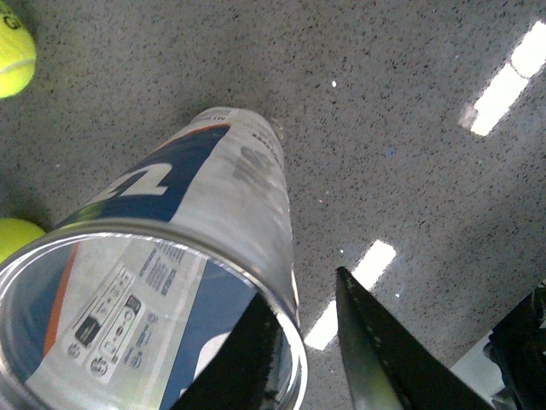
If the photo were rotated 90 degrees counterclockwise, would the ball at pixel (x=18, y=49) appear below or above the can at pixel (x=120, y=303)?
below
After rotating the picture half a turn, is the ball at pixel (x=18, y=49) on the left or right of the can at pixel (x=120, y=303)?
right
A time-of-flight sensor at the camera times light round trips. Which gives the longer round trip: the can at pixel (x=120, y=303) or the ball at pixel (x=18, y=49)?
the ball
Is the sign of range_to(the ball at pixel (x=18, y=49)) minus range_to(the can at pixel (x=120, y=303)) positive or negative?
positive
